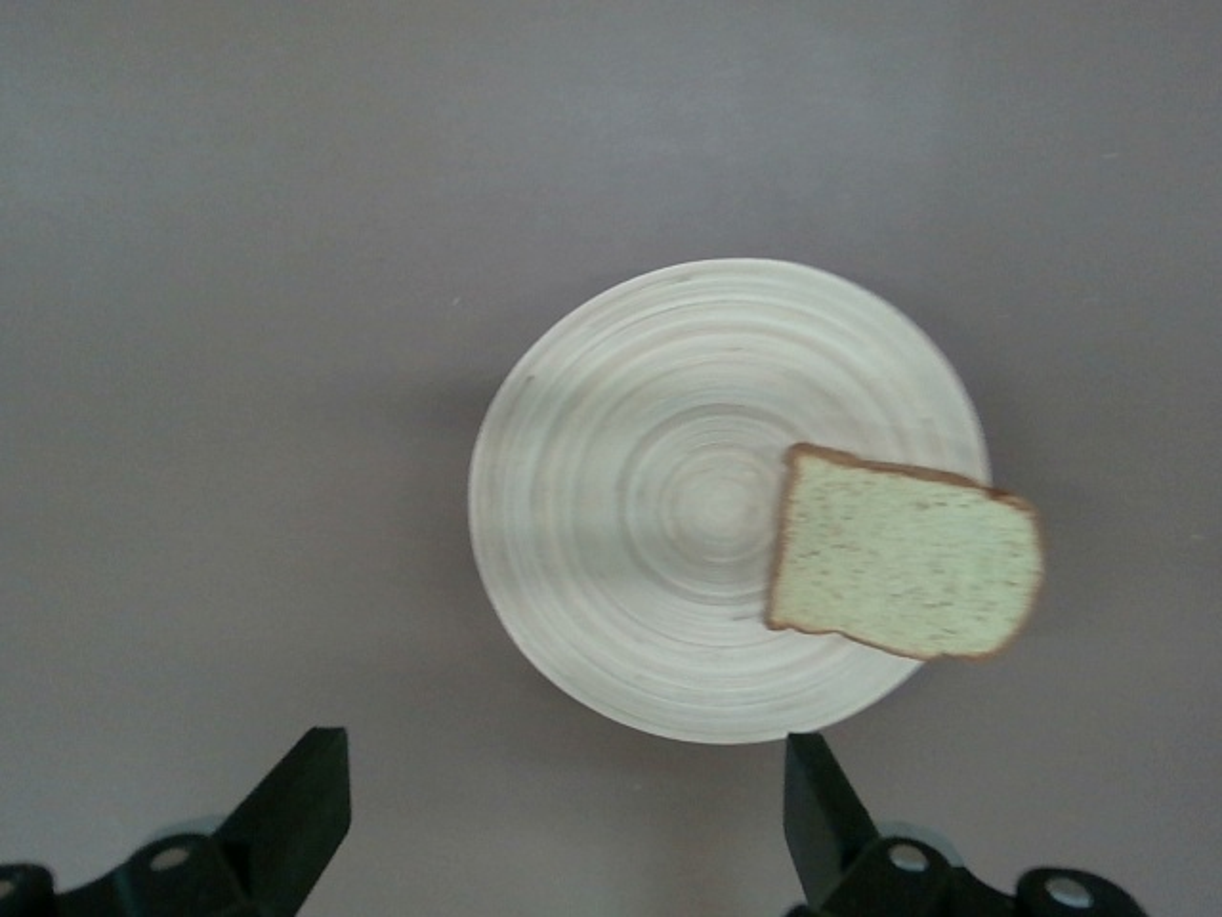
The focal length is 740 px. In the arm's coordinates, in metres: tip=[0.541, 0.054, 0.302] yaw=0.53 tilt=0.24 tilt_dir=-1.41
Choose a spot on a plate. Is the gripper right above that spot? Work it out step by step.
Plate: pixel (634, 440)
Spot straight below the gripper: (640, 422)
Error right in the image ≈ -0.004 m
Error up in the image ≈ -0.011 m
Image right, in the arm's axes = (cos(yaw), sin(yaw)) = (cos(0.53), sin(0.53)) = (0.863, 0.506)
Image up, in the arm's axes = (-sin(yaw), cos(yaw)) = (-0.506, 0.863)
Move = error right × image right + error up × image up = -0.004 × (0.863, 0.506) + (-0.011) × (-0.506, 0.863) = (0.002, -0.012) m
New position = tip + move = (0.541, 0.054) + (0.002, -0.012) = (0.543, 0.042) m
Distance to move = √(0.002² + (-0.012)²) = 0.012 m
Lined up (within 0.02 m)? 0.012 < 0.02, so yes
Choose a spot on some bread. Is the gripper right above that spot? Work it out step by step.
Bread: pixel (913, 562)
Spot straight below the gripper: (640, 422)
Error right in the image ≈ 0.155 m
Error up in the image ≈ -0.071 m
Image right, in the arm's axes = (cos(yaw), sin(yaw)) = (cos(0.53), sin(0.53)) = (0.863, 0.506)
Image up, in the arm's axes = (-sin(yaw), cos(yaw)) = (-0.506, 0.863)
Move = error right × image right + error up × image up = 0.155 × (0.863, 0.506) + (-0.071) × (-0.506, 0.863) = (0.170, 0.017) m
New position = tip + move = (0.541, 0.054) + (0.170, 0.017) = (0.711, 0.071) m
Distance to move = √(0.170² + 0.017²) = 0.171 m
Lined up (within 0.02 m)? 0.171 ≥ 0.02, so no
